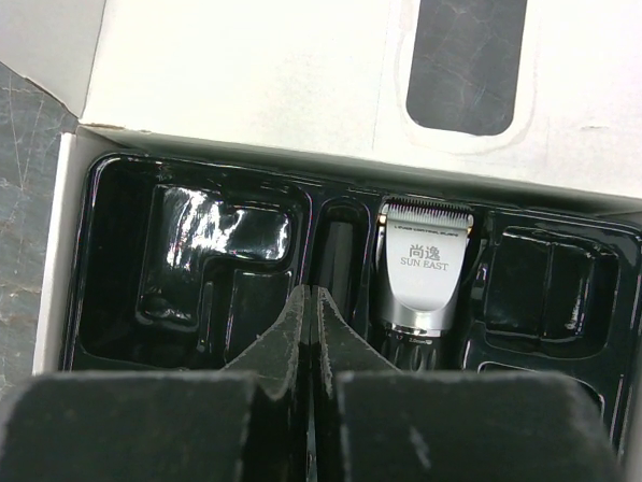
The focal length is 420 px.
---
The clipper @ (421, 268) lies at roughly 20 cm from the camera.
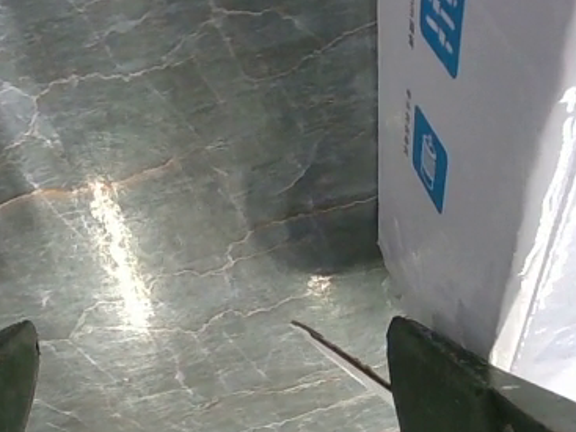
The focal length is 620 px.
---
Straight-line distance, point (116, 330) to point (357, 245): 8 cm.
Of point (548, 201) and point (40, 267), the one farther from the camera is point (40, 267).
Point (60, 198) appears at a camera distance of 14 cm.
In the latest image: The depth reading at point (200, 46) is 12 cm.
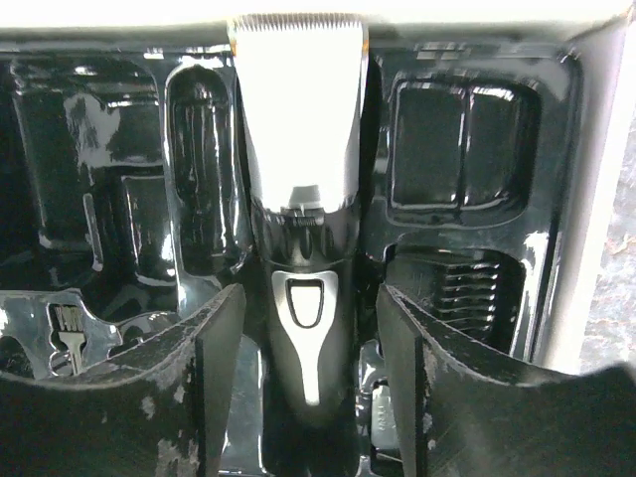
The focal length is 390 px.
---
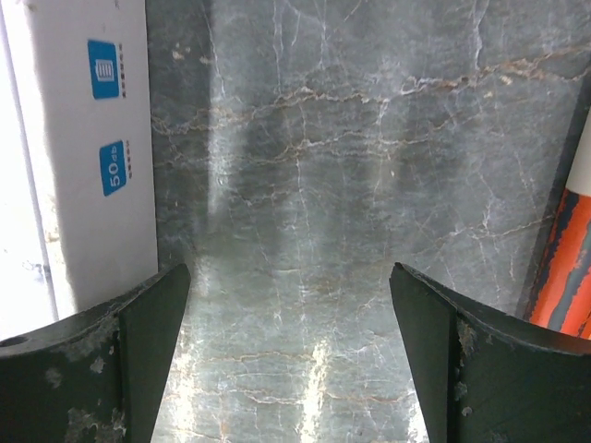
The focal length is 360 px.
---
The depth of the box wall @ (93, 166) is 10 cm.
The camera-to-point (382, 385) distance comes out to 19 cm.
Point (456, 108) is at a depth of 13 cm.
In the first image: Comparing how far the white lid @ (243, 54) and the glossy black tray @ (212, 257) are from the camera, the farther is the glossy black tray.
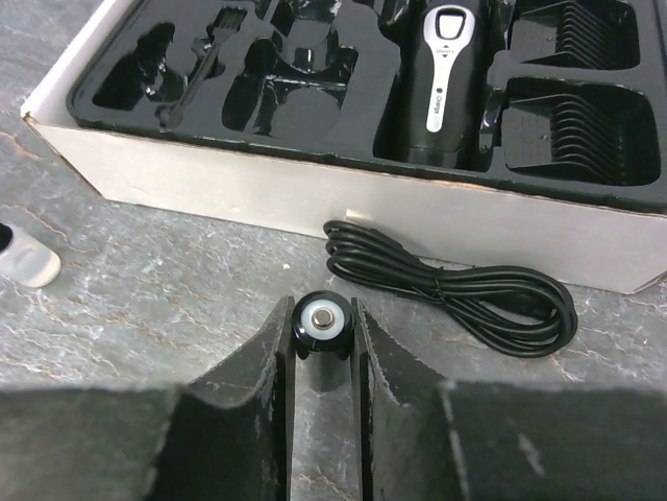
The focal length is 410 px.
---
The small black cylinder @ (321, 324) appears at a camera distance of 11 cm.
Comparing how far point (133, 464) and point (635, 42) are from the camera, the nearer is point (133, 464).
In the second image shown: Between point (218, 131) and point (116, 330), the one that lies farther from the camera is point (116, 330).
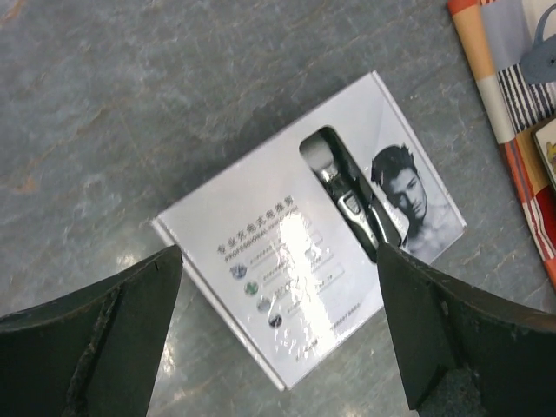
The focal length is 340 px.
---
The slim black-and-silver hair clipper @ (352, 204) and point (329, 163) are 5 cm apart.
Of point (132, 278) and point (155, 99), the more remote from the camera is point (155, 99).
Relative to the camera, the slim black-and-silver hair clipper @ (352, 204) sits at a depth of 35 cm.
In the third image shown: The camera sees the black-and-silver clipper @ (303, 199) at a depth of 14 cm.
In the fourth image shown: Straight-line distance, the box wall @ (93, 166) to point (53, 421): 7 cm.
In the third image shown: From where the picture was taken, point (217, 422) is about 11 cm away.
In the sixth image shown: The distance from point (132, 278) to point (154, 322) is 2 cm.
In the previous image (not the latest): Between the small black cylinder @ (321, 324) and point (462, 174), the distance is 8 cm.
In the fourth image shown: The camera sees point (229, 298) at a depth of 17 cm.
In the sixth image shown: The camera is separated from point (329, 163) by 34 cm.
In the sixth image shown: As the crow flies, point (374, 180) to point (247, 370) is 25 cm.
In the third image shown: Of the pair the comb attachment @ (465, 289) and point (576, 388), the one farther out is the comb attachment @ (465, 289).
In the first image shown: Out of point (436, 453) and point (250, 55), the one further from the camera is point (250, 55).
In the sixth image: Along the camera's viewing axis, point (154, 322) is 12 cm out.
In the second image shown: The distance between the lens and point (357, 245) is 18 cm.
